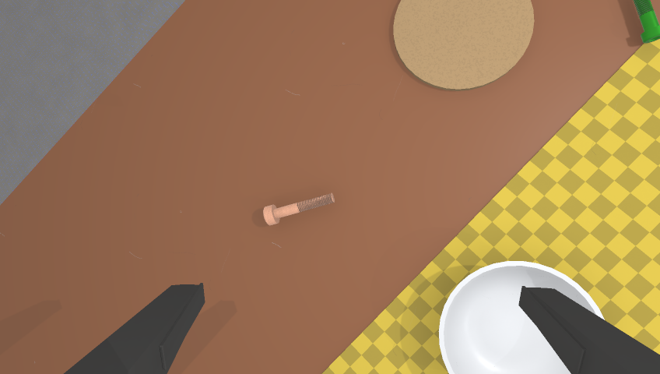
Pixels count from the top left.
[request] Say which is nearer to the lens: the bolt at 294,208 or pixel 9,129.
[reply] the bolt at 294,208
[request] Give me the range from the camera to the bowl at 498,322.
[reply] about 23.9 cm
[request] Relative to the camera, is the coaster at 461,40 farther off than pixel 32,128?
[reply] nope
[request] Estimate the true distance between the coaster at 461,40 and the bolt at 294,208.
[reply] about 17.7 cm
[request] How far away from the viewer does pixel 354,165 sit?
[reply] about 27.2 cm
[request] Please verify whether the lens is less than 50 cm from pixel 480,98.
[reply] yep
[request] Measure the straight-line distance from the bowl at 498,322 to pixel 32,128.
[reply] about 146.3 cm
[request] Looking at this photo, what's the depth of pixel 465,150?
[reply] about 25.7 cm
